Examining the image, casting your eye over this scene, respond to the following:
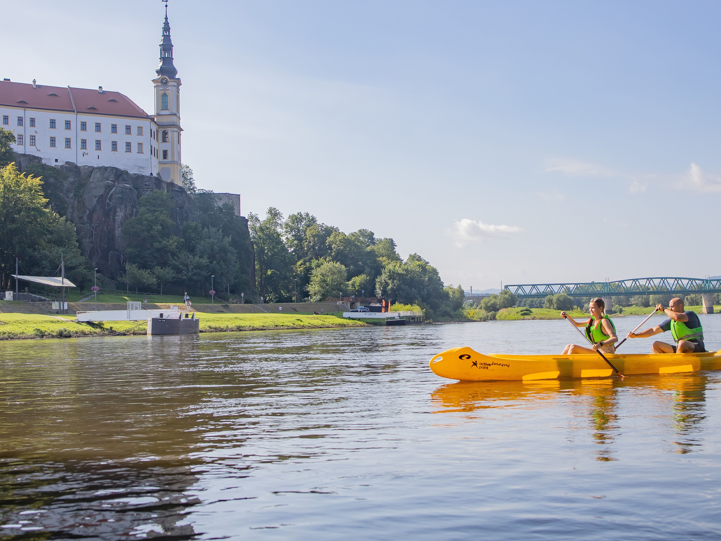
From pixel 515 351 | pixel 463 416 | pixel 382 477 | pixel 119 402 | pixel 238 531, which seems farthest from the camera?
pixel 515 351

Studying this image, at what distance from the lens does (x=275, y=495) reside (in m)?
7.76

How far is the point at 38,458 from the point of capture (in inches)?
391

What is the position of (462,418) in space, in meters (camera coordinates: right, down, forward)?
(1.92, 2.77, 13.10)

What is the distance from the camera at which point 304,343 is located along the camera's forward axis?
154ft

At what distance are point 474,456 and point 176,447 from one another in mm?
4444

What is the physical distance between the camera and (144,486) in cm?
811

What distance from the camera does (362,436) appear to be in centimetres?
1142

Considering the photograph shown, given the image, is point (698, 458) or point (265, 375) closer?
point (698, 458)

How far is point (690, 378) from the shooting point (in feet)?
62.5

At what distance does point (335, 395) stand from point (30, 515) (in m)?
10.7

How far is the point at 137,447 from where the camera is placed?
10578 mm

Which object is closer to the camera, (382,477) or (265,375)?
(382,477)

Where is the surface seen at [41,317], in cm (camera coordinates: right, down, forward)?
(-2780, 414, 6184)

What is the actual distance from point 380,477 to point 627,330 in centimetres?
6922

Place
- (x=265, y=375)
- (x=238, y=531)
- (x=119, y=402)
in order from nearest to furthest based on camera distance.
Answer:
1. (x=238, y=531)
2. (x=119, y=402)
3. (x=265, y=375)

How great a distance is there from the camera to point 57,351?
38.6 meters

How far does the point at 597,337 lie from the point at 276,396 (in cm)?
864

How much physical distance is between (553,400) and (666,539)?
9.49m

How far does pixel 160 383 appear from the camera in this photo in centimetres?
2059

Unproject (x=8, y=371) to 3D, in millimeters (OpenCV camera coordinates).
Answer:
(-12656, 3632, 25552)

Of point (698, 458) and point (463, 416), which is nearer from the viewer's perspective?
point (698, 458)

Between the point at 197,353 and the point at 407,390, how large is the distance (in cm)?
2052
